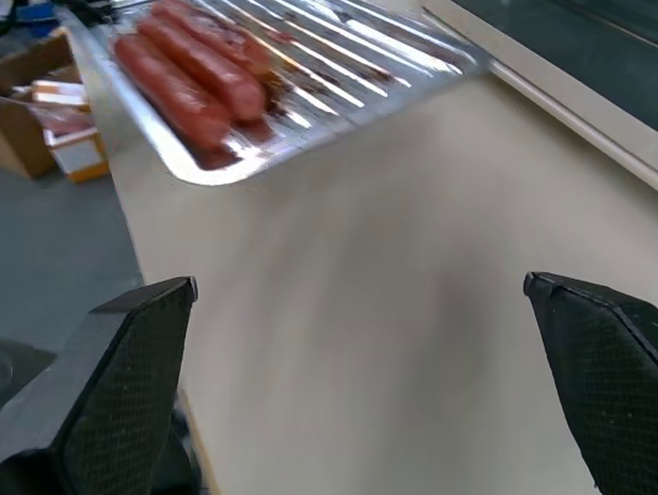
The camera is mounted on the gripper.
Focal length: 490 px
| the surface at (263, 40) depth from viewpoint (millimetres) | 290 |
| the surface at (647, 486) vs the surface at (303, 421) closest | surface at (647, 486) |
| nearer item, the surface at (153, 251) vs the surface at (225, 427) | surface at (225, 427) |
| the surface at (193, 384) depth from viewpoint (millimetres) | 205 |
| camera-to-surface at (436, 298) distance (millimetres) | 223 |
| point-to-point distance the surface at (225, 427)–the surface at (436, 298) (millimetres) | 106 |
